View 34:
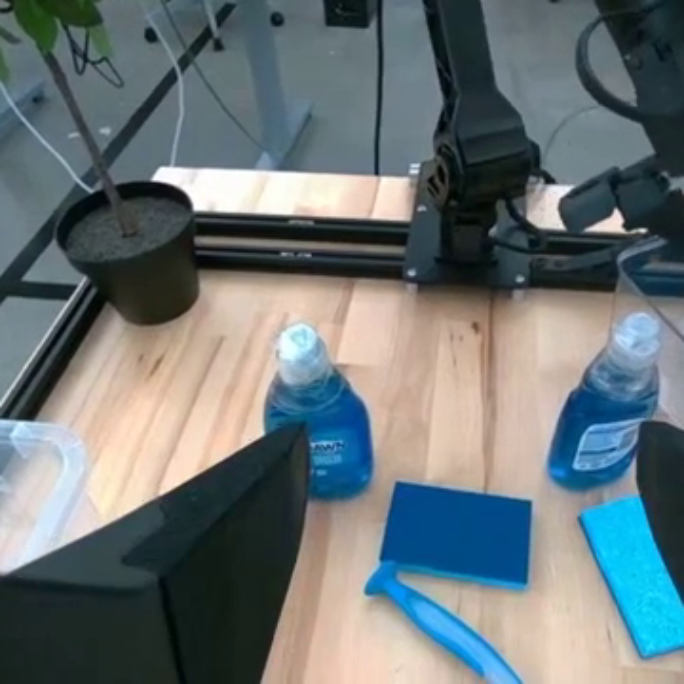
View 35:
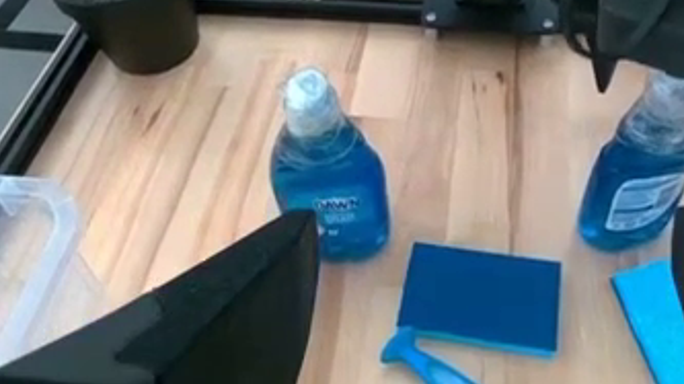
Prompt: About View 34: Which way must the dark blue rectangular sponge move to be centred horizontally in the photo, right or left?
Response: Left.

